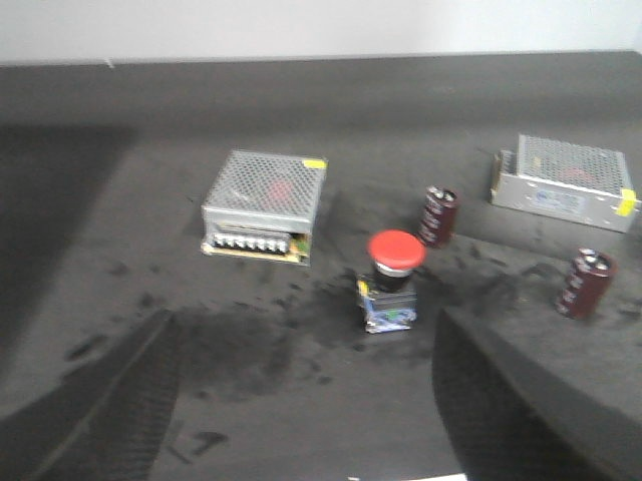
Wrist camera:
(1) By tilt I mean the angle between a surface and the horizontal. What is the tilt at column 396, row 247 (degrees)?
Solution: approx. 7 degrees
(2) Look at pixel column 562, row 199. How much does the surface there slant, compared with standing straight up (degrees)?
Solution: approx. 0 degrees
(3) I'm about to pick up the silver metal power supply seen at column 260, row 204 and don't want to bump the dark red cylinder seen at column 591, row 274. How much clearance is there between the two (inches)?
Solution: approx. 8 in
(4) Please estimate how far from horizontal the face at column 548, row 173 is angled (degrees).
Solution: approx. 2 degrees
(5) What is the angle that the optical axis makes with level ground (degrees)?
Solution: approx. 39 degrees
